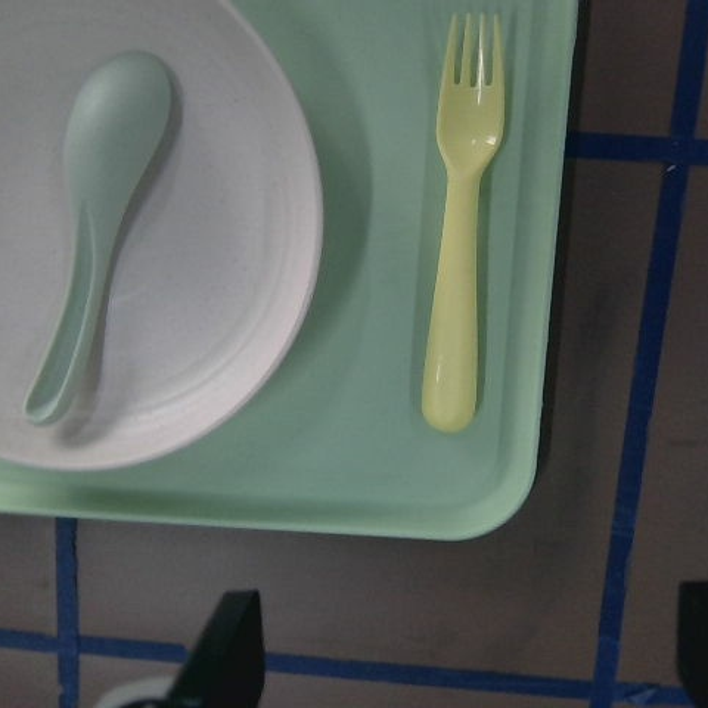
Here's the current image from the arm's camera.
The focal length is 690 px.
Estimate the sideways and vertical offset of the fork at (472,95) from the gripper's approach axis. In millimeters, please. Go 9 mm right and 146 mm up.
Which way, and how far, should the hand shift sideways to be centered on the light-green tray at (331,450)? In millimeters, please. From here, 48 mm left.
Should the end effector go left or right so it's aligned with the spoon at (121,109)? left
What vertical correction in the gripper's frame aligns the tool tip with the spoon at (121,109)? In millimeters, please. It's 140 mm up.
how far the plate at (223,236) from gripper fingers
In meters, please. approx 0.177 m
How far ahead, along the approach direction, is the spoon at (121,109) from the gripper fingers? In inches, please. Estimated 4.4 in.
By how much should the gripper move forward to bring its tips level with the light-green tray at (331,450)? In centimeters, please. 13.1 cm or so.
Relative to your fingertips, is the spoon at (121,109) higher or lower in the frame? In the frame, the spoon at (121,109) appears higher than the fingertips.
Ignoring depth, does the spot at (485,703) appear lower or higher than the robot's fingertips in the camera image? In the camera image, the spot at (485,703) appears lower than the robot's fingertips.
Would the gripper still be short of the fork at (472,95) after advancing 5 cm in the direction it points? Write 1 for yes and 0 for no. 1
